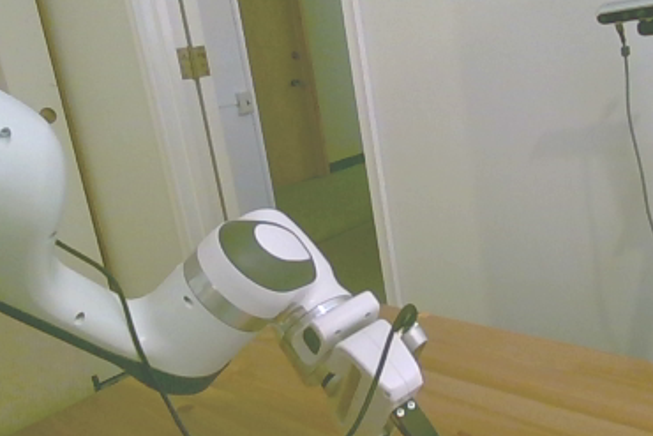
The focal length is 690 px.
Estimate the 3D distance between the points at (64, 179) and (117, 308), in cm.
15.8
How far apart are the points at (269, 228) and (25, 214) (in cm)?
21.5
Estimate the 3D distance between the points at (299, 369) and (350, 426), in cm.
8.5
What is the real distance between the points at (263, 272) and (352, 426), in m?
0.201
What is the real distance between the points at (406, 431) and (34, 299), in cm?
31.1
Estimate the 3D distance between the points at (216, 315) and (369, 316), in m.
0.133
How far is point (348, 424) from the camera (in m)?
0.698
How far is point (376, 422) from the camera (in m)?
0.627
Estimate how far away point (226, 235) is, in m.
0.599
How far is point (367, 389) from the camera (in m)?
0.606
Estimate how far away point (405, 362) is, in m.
0.583
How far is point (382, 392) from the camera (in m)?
0.579
